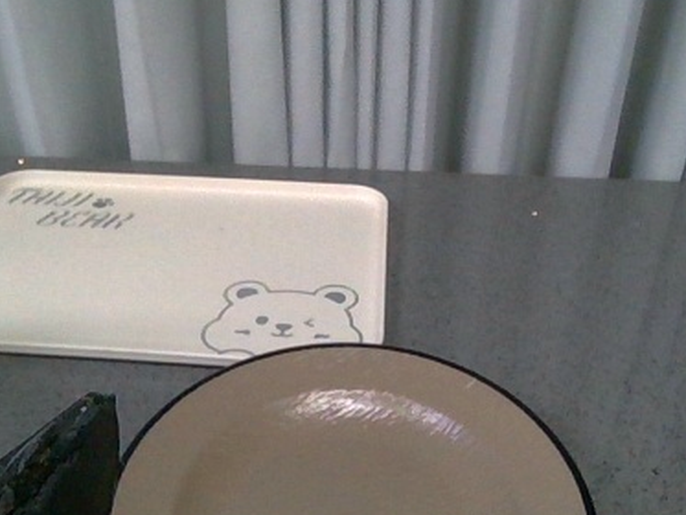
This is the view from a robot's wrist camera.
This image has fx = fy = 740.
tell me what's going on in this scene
a cream rectangular tray with a winking cartoon bear on it lies on a dark grey surface, with a round beige plate with a dark rim in front of it. pale grey-blue curtains hang in the background. something dark, probably part of the gripper, pokes in at the lower left.
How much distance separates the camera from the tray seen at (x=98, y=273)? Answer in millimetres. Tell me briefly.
The depth is 574 mm.
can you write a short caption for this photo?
a cream tray with a cartoon bear and a round dark-rimmed plate sit on a grey table.
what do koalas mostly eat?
koalas mostly eat eucalyptus leaves.
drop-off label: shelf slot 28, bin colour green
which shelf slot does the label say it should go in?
it should go in shelf slot 28.
